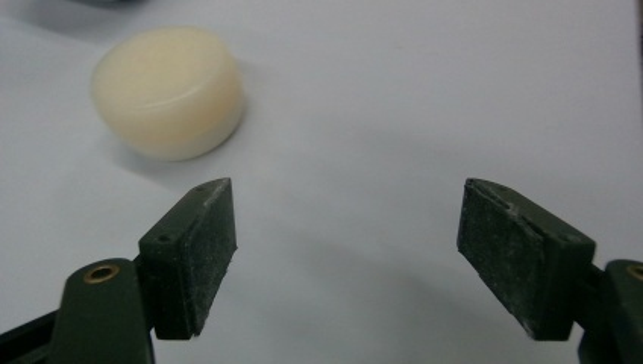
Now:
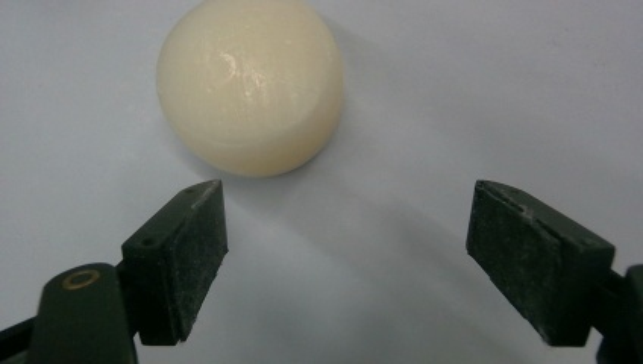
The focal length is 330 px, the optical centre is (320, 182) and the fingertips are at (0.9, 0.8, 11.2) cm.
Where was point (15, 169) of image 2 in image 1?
out of view
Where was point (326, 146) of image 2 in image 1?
[236, 136]
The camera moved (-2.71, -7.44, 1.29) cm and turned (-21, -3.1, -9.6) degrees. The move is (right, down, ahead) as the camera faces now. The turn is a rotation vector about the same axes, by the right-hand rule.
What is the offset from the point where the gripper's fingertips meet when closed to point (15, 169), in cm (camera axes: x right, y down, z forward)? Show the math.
Same point in image 1: out of view, so can't triangulate
Estimated depth ≈ 14.7 cm
Right of the camera = (x - centre x) × depth / focal length = (15 - 320) × 14.7 / 330 = -13.6 cm
Down from the camera = (y - centre y) × depth / focal length = (169 - 182) × 14.7 / 330 = -0.6 cm
Offset = (right, down, depth) - fingertips = (-13.6, -0.6, 14.7) - (0.9, 0.8, 11.2) = (-14.5, -1.4, 3.5) cm
Between the fingers? no
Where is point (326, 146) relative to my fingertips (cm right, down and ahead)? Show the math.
Same point in image 1: (236, 136)
Lens distortion: small
Corrected for the turn = (236, 136) rotated by (21, 3.1, 9.6) degrees = (266, -13)
Parallax in y = -13 - 146 = -159 px
Pixels from centre = -13 - 182 = -195 px
Depth = (focal length × move down - pixels from centre × move ahead) / parallax = (330 × (-7.44) - (-195) × 1.29) / (-159) = (-2455.2 - (-251.55)) / (-159) = -2203.65 / (-159) = 13.9 cm
Right of the camera = (x - centre x) × depth / focal length = (326 - 320) × 13.9 / 330 = 0.3 cm
Down from the camera = (y - centre y) × depth / focal length = (146 - 182) × 13.9 / 330 = -1.5 cm
Offset = (right, down, depth) - fingertips = (0.3, -1.5, 13.9) - (0.9, 0.8, 11.2) = (-0.6, -2.3, 2.7) cm
Between the fingers? no
